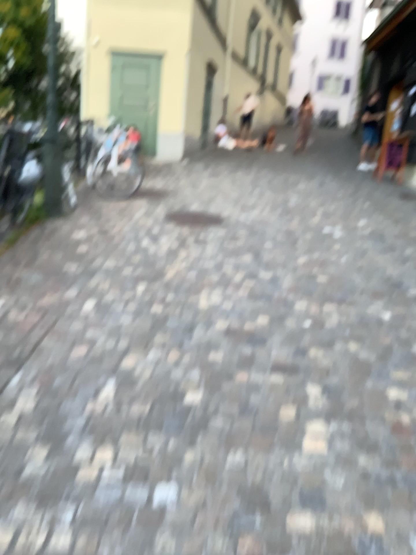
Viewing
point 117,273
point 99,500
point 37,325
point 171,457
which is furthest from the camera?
point 117,273

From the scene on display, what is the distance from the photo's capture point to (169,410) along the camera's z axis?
7.19ft

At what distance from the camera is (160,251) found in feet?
14.9

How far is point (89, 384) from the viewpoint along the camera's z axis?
234 cm

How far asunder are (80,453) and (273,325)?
5.39ft

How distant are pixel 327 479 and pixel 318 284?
2.37 m

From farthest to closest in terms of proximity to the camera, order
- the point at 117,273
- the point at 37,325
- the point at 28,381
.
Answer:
the point at 117,273 → the point at 37,325 → the point at 28,381

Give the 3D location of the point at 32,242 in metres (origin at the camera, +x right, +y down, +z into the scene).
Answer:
(-1.69, -0.28, 4.53)

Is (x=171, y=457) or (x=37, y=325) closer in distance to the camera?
(x=171, y=457)

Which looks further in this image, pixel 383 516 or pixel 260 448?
pixel 260 448

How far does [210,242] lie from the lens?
16.3ft

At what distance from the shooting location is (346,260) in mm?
4770

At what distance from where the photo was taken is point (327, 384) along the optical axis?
97.9 inches

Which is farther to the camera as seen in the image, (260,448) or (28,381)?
(28,381)

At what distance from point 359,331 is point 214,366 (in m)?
1.14

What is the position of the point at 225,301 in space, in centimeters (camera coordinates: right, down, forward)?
(14, 22, 349)

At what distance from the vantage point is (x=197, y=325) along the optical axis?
3068 mm

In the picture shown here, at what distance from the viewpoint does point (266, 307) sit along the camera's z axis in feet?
11.3

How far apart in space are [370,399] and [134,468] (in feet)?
4.09

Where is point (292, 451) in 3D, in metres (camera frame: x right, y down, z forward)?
(0.36, 0.75, 1.97)

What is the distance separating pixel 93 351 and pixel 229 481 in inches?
47.0

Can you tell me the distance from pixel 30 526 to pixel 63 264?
8.90 feet

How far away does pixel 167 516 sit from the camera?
159 cm
